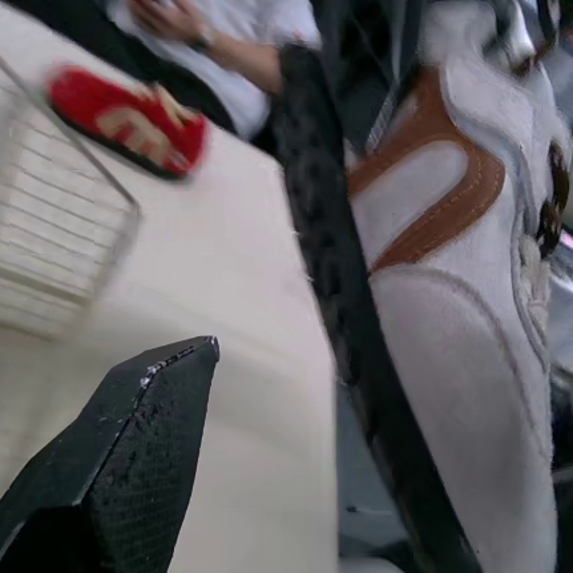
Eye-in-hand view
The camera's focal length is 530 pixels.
Considering only the image's vertical axis, the way the white shirt near 250,20 lies from the red shoe is up.
to get centred horizontally in the frame, the red shoe needs to go right.
Compared with the red shoe, the white shirt near 250,20 is, in distance from the camera, farther.
